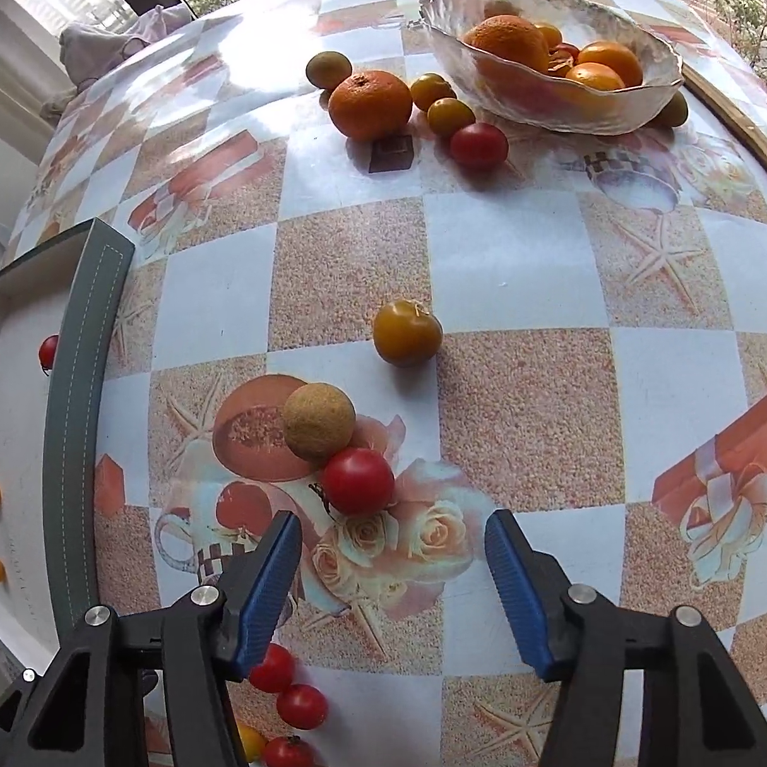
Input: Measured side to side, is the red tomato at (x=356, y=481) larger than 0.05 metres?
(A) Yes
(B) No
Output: (B) No
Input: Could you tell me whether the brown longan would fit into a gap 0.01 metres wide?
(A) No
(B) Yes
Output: (A) No
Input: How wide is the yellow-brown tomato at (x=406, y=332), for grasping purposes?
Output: 0.022 metres.
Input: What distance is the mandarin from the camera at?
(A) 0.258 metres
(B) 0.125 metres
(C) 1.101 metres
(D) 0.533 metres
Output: (B) 0.125 metres
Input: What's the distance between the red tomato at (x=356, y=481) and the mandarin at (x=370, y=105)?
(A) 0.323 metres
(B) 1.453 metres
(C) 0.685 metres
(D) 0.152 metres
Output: (D) 0.152 metres
